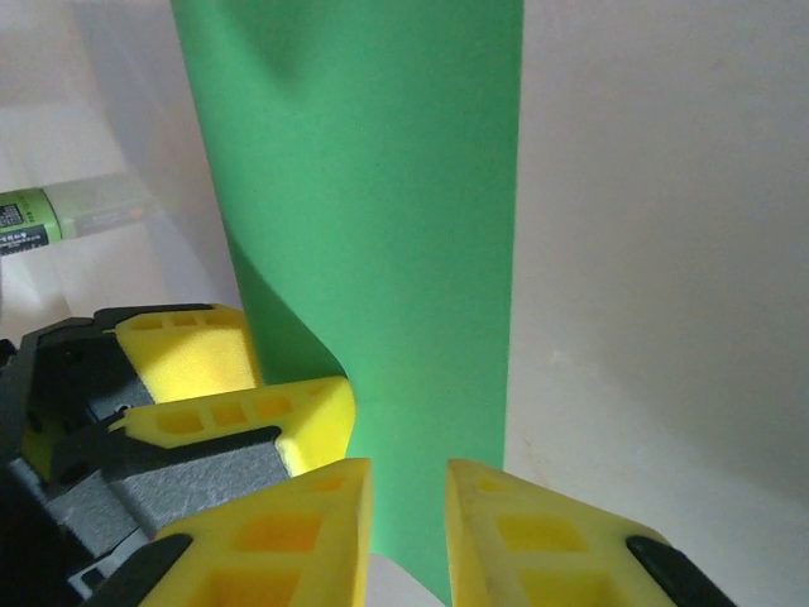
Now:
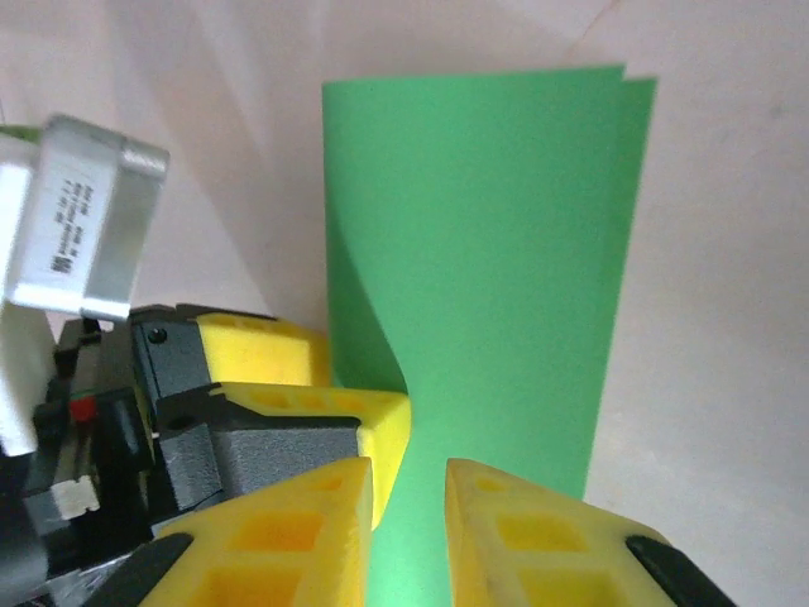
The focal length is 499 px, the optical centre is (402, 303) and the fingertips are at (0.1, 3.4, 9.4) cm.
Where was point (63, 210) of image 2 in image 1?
out of view
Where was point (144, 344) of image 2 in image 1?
[60, 368]
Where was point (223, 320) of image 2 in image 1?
[147, 323]
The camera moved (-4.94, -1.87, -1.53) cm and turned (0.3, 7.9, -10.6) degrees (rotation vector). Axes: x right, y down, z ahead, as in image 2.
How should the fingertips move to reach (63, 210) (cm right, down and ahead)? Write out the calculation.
Same point in image 1: out of view, so can't triangulate
Estimated depth ≈ 10.7 cm
Right of the camera = (x - centre x) * depth / focal length = (63 - 402) * 10.7 / 499 = -7.3 cm
Down from the camera = (y - centre y) * depth / focal length = (210 - 303) * 10.7 / 499 = -2.0 cm
Offset = (right, down, depth) - fingertips = (-7.3, -2.0, 10.7) - (0.1, 3.4, 9.4) = (-7.4, -5.4, 1.3) cm
Would closing now pinch that exact spot? no
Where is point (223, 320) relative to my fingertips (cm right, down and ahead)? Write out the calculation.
Same point in image 1: (147, 323)
Lens distortion: small
Without the rotation = (147, 323) rotated by (-0.3, -7.9, 10.6) degrees = (54, 269)
Parallax in x = 54 - 223 = -169 px
Pixels from centre = 54 - 402 = -348 px
Depth = (focal length * move right - pixels from centre * move ahead) / parallax = (499 * (-4.94) - (-348) * (-1.53)) / (-169) = (-2465.06 - 532.44) / (-169) = -2997.5 / (-169) = 17.7 cm
Right of the camera = (x - centre x) * depth / focal length = (223 - 402) * 17.7 / 499 = -6.3 cm
Down from the camera = (y - centre y) * depth / focal length = (320 - 303) * 17.7 / 499 = 0.6 cm
Offset = (right, down, depth) - fingertips = (-6.3, 0.6, 17.7) - (0.1, 3.4, 9.4) = (-6.4, -2.8, 8.3) cm
Would closing now pinch that exact spot? no
